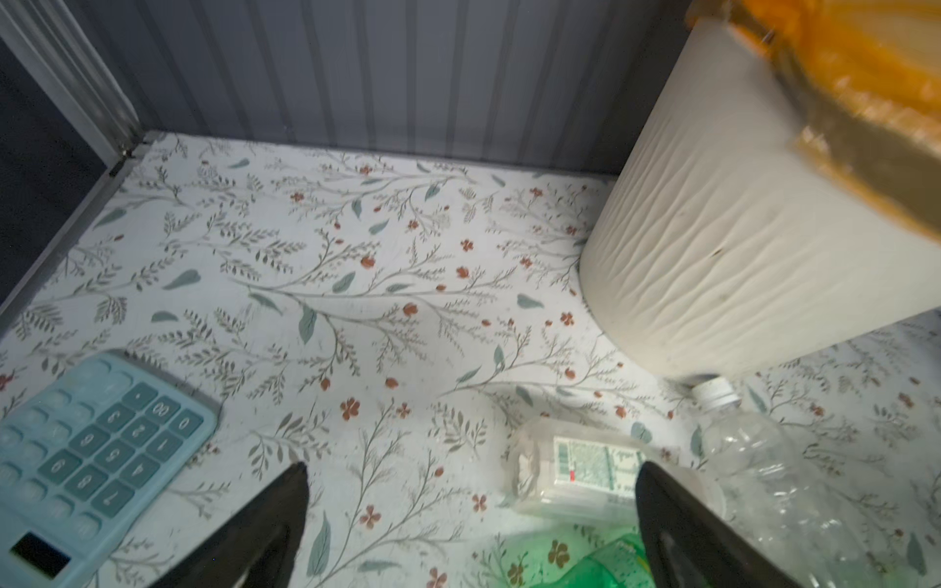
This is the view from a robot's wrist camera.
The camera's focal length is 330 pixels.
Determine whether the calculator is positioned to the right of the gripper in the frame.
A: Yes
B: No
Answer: B
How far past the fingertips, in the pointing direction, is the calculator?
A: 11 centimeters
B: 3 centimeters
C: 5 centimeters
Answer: A
